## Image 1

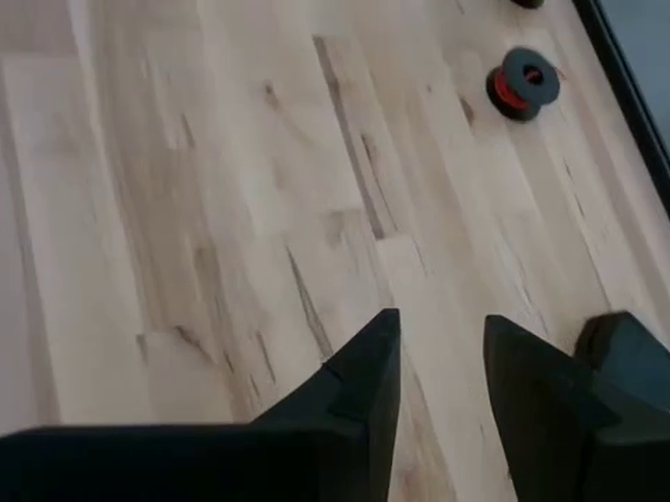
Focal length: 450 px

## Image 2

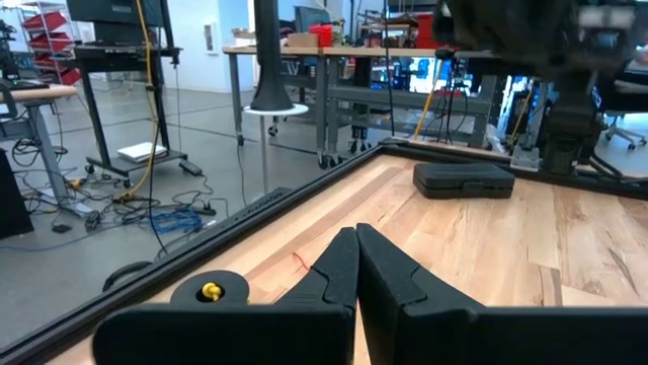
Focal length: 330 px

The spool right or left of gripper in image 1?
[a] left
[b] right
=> [b]
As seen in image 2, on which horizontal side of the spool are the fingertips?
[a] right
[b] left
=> [a]
